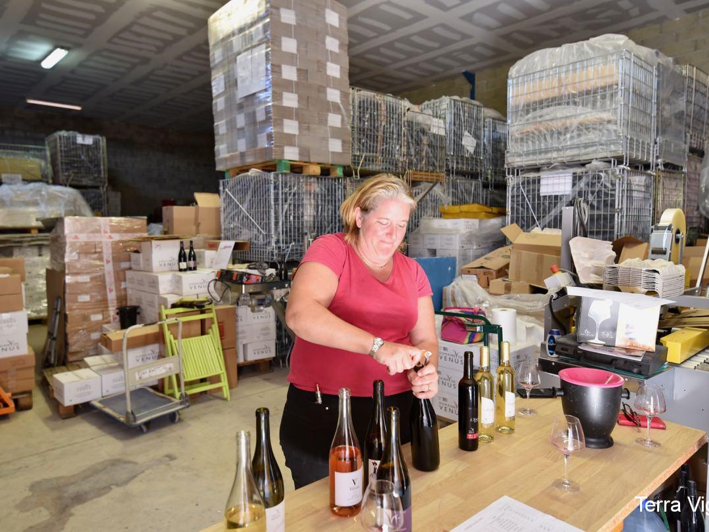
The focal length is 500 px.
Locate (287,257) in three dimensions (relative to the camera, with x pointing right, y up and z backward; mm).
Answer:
(-679, 84, -5101)

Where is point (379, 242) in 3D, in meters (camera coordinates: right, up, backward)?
(0.08, 0.08, -1.73)

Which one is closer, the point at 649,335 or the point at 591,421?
the point at 591,421

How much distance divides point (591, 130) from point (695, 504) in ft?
11.0

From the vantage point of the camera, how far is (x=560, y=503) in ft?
4.11

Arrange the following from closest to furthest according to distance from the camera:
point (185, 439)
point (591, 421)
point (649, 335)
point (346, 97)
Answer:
1. point (591, 421)
2. point (649, 335)
3. point (185, 439)
4. point (346, 97)

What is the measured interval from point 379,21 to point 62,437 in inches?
241

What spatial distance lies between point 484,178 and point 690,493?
5.61 m

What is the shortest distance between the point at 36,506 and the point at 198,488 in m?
0.86

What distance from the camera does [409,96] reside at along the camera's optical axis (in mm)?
10244

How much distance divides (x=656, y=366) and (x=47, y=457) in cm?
363

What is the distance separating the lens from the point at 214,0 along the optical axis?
20.0 ft

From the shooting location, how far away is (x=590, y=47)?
444 centimetres

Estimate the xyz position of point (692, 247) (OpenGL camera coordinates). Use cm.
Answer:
(321, 18, -477)

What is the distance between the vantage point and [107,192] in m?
10.4

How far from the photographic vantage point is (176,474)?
3.11 meters

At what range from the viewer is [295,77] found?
4709 mm

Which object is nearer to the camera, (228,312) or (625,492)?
(625,492)

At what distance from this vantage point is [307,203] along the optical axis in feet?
17.0

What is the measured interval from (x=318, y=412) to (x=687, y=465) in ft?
5.29

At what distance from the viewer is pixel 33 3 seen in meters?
6.15

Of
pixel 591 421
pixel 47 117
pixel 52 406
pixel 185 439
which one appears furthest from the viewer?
pixel 47 117

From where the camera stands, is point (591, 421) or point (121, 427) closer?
point (591, 421)
